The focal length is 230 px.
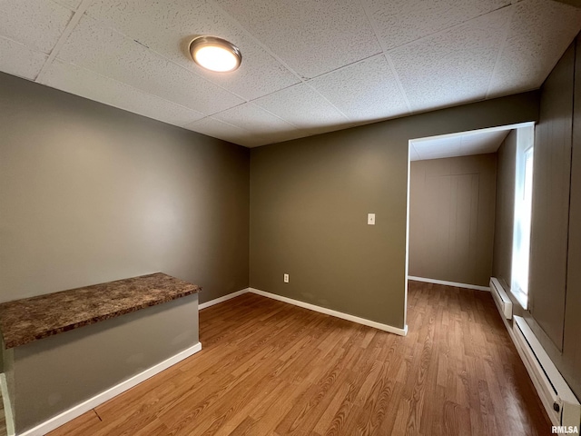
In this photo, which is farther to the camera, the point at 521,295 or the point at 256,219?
the point at 256,219

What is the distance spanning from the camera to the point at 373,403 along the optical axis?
1652mm

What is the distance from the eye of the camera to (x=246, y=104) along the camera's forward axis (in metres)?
2.25

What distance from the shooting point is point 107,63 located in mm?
1617

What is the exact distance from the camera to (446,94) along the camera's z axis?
2.01m

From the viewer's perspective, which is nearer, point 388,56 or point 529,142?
point 388,56

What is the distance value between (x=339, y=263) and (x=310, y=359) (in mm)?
1199

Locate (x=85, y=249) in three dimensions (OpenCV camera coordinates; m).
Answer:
(-1.94, 0.30, 2.20)

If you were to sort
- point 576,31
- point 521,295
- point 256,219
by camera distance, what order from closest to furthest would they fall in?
point 576,31
point 521,295
point 256,219

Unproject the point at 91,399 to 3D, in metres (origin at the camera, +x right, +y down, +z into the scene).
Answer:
(-1.38, 1.25, 1.60)

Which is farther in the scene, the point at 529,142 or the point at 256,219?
the point at 256,219

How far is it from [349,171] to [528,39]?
1.73 m

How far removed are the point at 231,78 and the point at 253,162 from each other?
6.76 ft

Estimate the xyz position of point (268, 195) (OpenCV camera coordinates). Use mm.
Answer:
(-352, -352, 3666)

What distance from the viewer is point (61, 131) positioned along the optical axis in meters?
2.05

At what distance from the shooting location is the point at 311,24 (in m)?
1.26

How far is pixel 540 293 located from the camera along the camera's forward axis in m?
1.82

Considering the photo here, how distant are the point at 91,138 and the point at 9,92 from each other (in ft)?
1.79

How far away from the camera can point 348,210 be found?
9.55ft

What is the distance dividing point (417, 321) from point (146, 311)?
300cm

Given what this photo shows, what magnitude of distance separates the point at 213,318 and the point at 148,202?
1.61 metres

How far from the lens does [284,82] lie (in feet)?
6.01

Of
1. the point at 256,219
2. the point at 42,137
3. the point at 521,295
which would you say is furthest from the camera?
the point at 256,219
